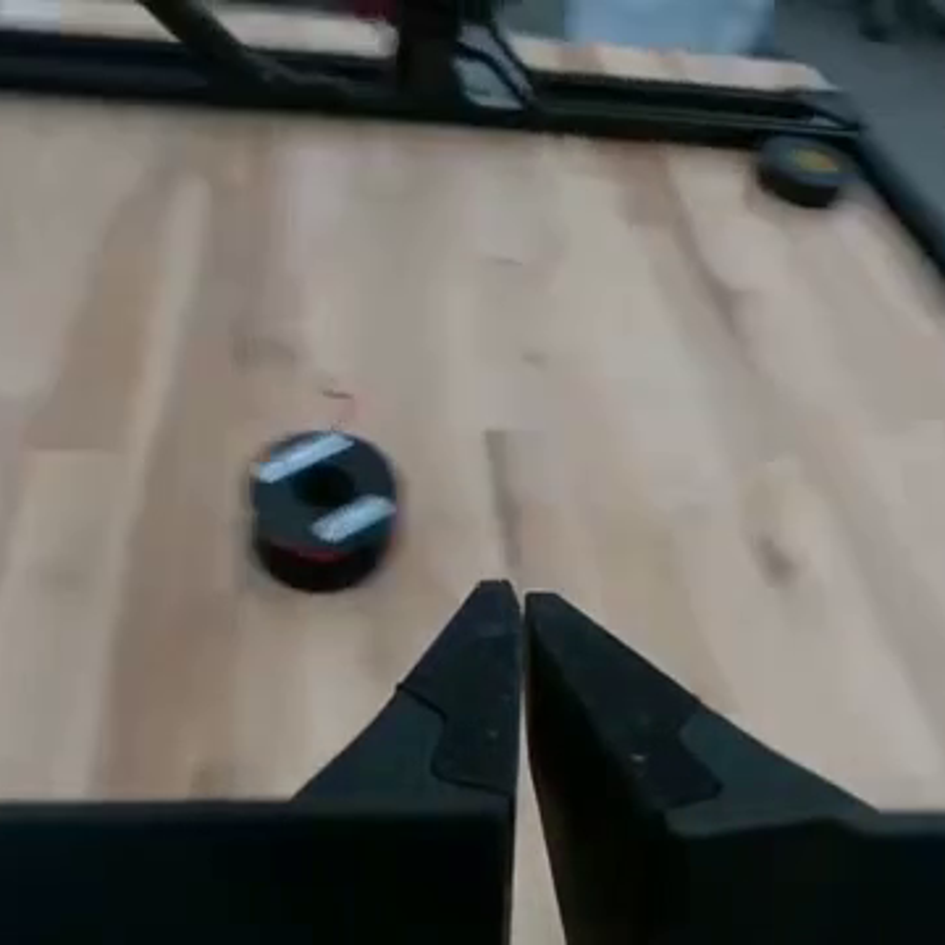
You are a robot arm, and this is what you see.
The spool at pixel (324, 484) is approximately 6 centimeters in width.
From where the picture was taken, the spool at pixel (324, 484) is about 38 centimeters away.
